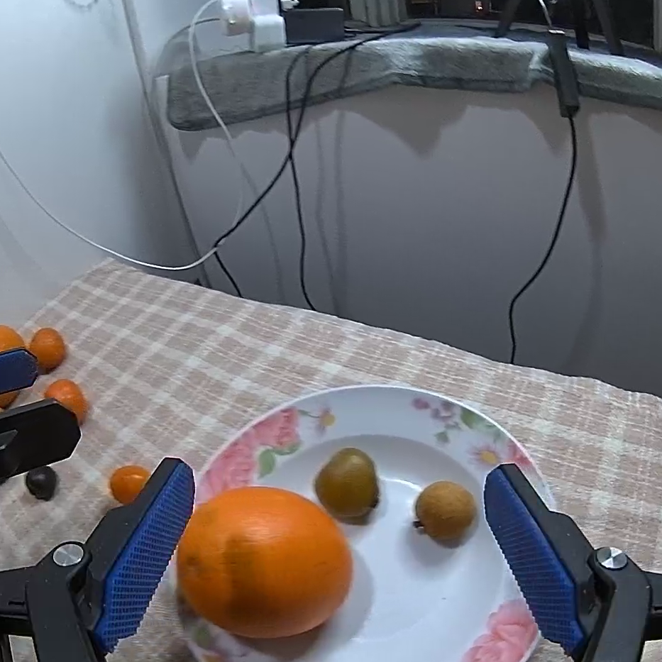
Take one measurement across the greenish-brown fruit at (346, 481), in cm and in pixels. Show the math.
True size ≈ 3.2 cm
Opposite edges: (326, 463), (373, 507)
Apparent size = √((373 - 326)² + (507 - 463)²) = 64 px
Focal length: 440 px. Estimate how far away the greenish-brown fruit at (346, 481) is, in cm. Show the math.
Distance = focal length × true size / apparent size = 440 × 3.2 / 64 = 22.0 cm
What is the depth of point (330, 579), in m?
0.15
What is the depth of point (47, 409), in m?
0.11
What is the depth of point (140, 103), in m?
0.46
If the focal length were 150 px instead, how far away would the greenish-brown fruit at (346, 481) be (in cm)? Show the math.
Distance = focal length × true size / apparent size = 150 × 3.2 / 64 = 7.5 cm
